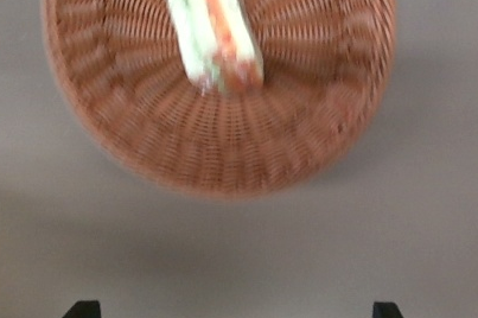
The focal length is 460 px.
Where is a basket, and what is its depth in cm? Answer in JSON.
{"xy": [297, 108], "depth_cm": 44.8}
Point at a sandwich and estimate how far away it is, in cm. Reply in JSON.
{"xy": [211, 0], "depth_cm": 33.6}
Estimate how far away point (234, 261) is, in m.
0.53
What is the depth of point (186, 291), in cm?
55.1
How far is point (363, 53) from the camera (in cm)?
39.6
